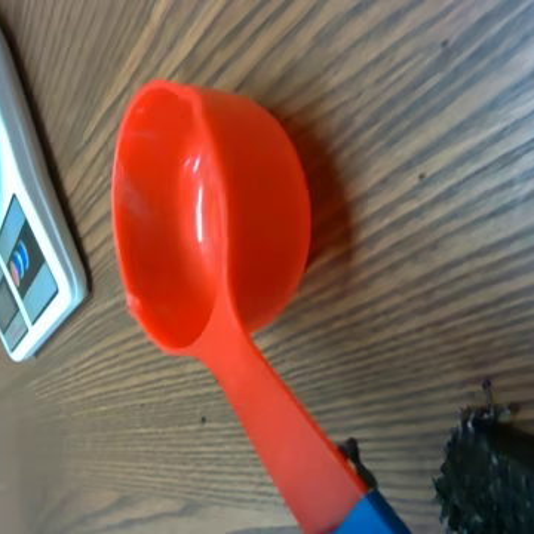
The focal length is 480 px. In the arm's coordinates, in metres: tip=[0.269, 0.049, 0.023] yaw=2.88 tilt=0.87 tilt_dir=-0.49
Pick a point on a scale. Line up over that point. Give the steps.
Scale: pixel (12, 230)
Going straight down, the gripper lands at: (344, 377)
Error right in the picture ≈ -0.202 m
Error up in the picture ≈ 0.011 m
Picture right, in the arm's axes = (cos(yaw), sin(yaw)) = (cos(2.88), sin(2.88)) = (-0.966, 0.259)
Picture up, in the arm's axes = (-sin(yaw), cos(yaw)) = (-0.259, -0.966)
Move = error right × picture right + error up × picture up = -0.202 × (-0.966, 0.259) + 0.011 × (-0.259, -0.966) = (0.192, -0.063) m
New position = tip + move = (0.269, 0.049) + (0.192, -0.063) = (0.461, -0.014) m
Distance to move = √(0.192² + (-0.063)²) = 0.202 m
Already lined up (within 0.02 m)? 0.202 ≥ 0.02, so no
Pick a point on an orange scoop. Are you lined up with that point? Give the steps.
Orange scoop: pixel (187, 190)
Going straight down, the gripper lands at: (344, 377)
Error right in the picture ≈ -0.038 m
Error up in the picture ≈ 0.046 m
Picture right, in the arm's axes = (cos(yaw), sin(yaw)) = (cos(2.88), sin(2.88)) = (-0.966, 0.259)
Picture up, in the arm's axes = (-sin(yaw), cos(yaw)) = (-0.259, -0.966)
Move = error right × picture right + error up × picture up = -0.038 × (-0.966, 0.259) + 0.046 × (-0.259, -0.966) = (0.025, -0.054) m
New position = tip + move = (0.269, 0.049) + (0.025, -0.054) = (0.294, -0.005) m
Distance to move = √(0.025² + (-0.054)²) = 0.060 m
Lined up (within 0.02 m)? 0.060 ≥ 0.02, so no
